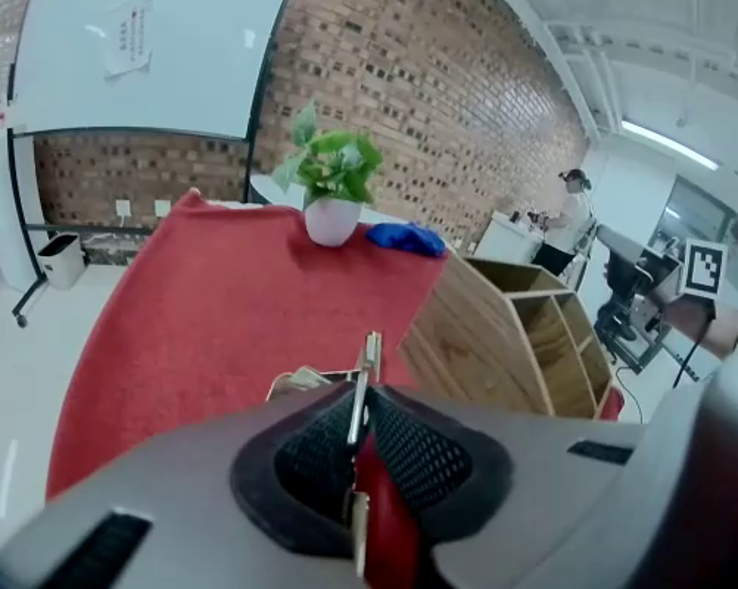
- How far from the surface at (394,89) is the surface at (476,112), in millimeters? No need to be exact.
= 889
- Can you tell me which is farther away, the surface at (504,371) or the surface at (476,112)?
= surface at (476,112)
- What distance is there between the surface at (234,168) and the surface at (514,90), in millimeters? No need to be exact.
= 2657
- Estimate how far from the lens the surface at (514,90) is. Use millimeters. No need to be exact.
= 1451
